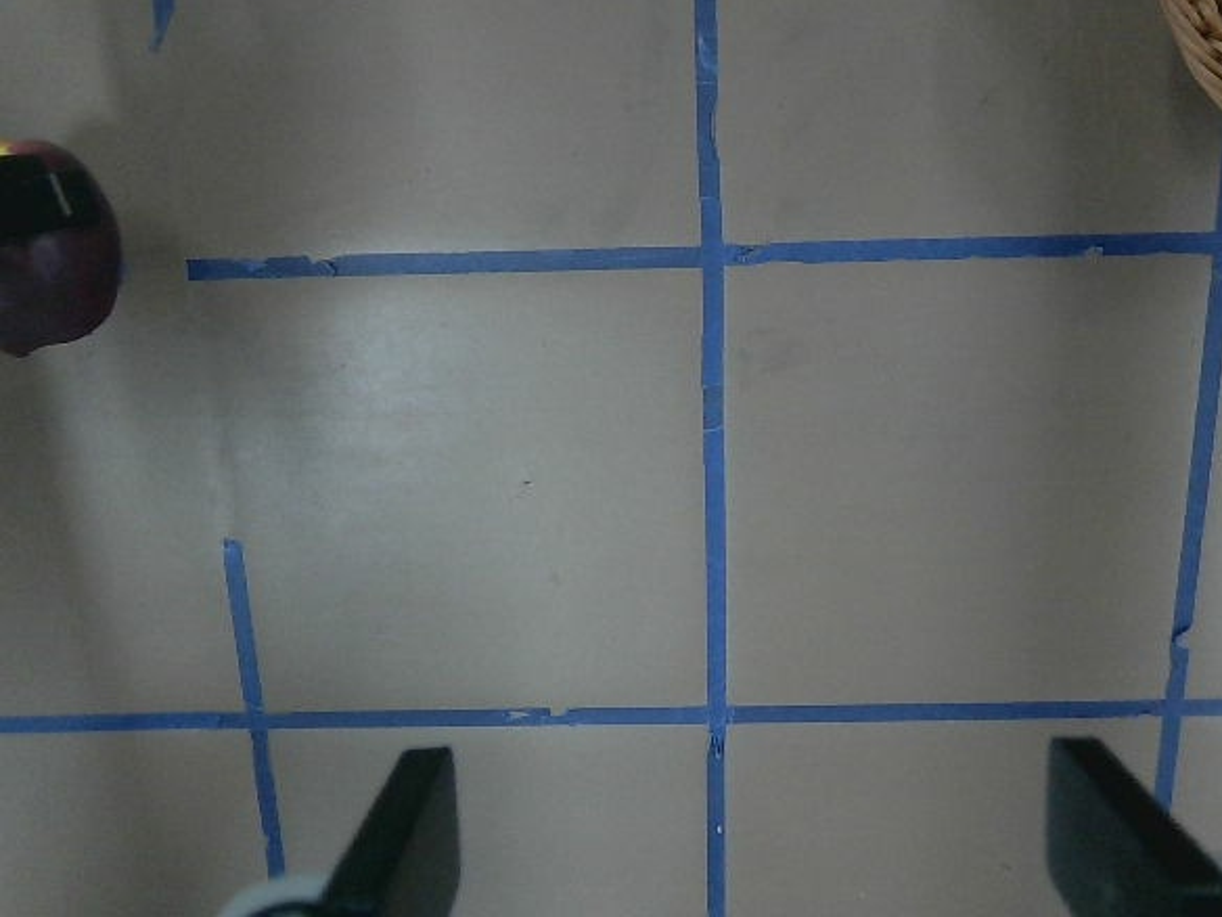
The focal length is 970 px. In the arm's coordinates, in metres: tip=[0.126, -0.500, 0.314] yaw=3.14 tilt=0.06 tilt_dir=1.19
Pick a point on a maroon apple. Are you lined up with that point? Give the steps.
Maroon apple: at (57, 225)
Where the gripper would land: (715, 422)
Gap right in the picture ≈ -0.257 m
Gap up in the picture ≈ 0.100 m
Picture right, in the arm's axes = (cos(yaw), sin(yaw)) = (cos(3.14), sin(3.14)) = (-1.000, 0.002)
Picture up, in the arm's axes = (-sin(yaw), cos(yaw)) = (-0.002, -1.000)
Move = gap right × picture right + gap up × picture up = -0.257 × (-1.000, 0.002) + 0.100 × (-0.002, -1.000) = (0.257, -0.101) m
Goal = tip + move = (0.126, -0.500) + (0.257, -0.101) = (0.383, -0.601) m
Distance to move = √(0.257² + (-0.101)²) = 0.276 m
Lined up (within 0.02 m)? 0.276 ≥ 0.02, so no
